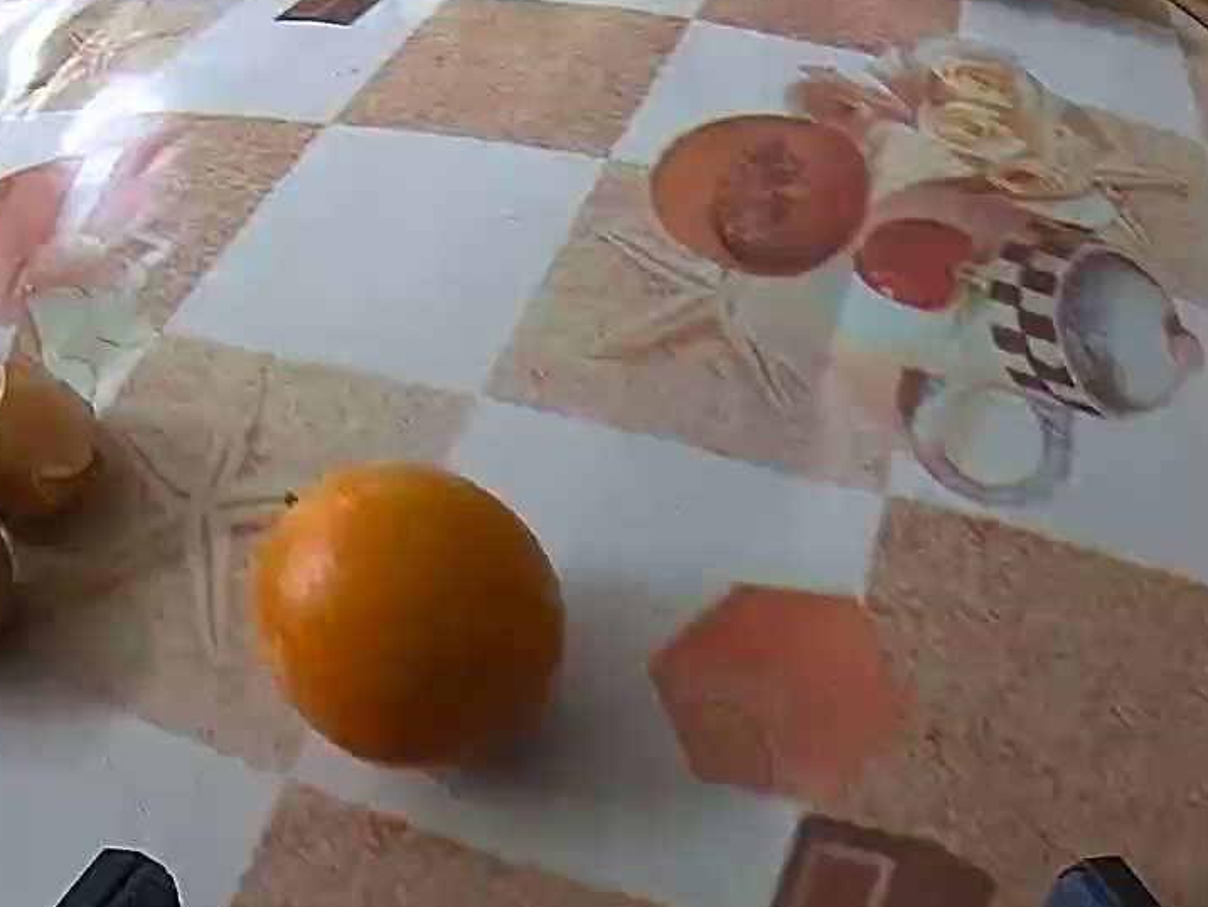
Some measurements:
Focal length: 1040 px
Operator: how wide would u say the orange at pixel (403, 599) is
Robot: about 3.6 cm
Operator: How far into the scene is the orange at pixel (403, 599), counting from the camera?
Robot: about 10.7 cm
